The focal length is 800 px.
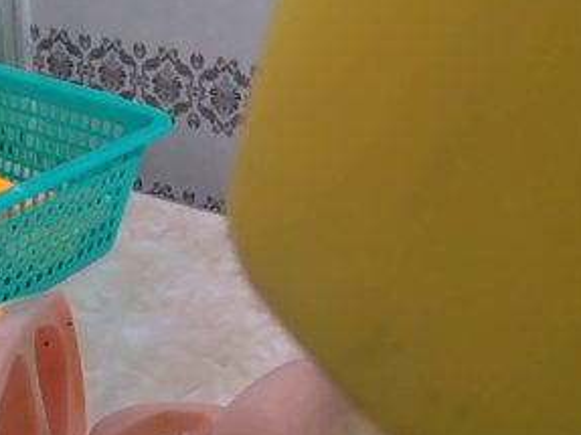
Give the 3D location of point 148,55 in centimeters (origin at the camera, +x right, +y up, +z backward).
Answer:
(-13.1, 14.9, -73.9)

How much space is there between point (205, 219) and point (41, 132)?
0.493ft

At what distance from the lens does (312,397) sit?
7.0 centimetres

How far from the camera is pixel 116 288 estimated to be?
551 millimetres

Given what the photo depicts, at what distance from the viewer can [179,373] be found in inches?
18.66

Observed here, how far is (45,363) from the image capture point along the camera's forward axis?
83mm

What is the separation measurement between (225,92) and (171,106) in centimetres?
6.0

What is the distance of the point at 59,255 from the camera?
527mm

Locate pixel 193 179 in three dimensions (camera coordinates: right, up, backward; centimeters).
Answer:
(-9.4, 3.7, -77.1)

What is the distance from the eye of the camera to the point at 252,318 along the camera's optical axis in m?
0.535

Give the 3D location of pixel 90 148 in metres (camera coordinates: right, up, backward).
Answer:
(-0.152, 0.053, -0.599)

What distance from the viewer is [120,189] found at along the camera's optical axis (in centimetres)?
55.6

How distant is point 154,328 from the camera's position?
512 mm

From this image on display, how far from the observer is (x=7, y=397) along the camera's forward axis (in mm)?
62
